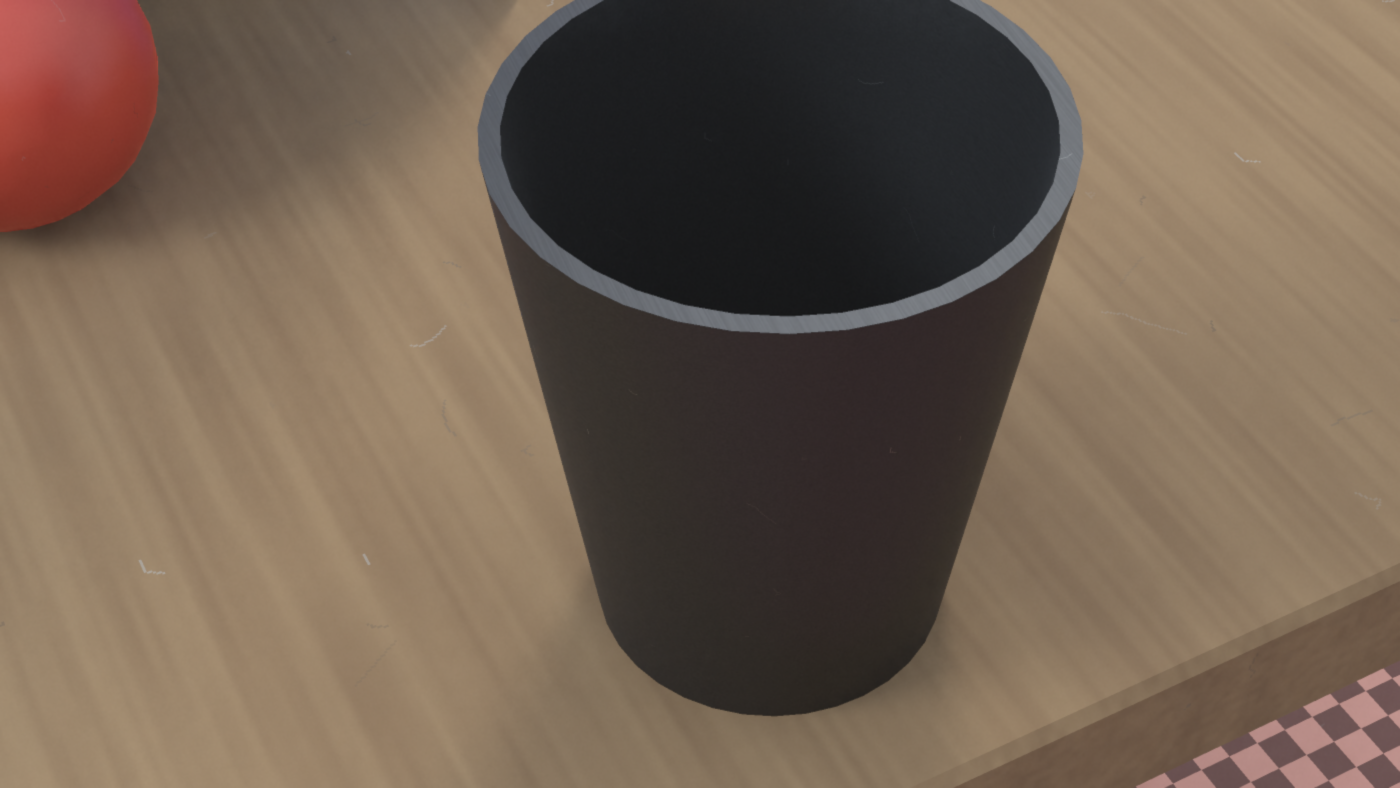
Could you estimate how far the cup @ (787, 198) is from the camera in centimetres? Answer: 34.6 cm
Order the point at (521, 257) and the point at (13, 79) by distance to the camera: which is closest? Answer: the point at (521, 257)
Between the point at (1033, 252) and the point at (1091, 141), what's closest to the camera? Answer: the point at (1033, 252)
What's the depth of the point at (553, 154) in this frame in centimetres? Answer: 31.7 cm
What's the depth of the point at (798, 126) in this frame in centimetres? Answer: 33.8 cm
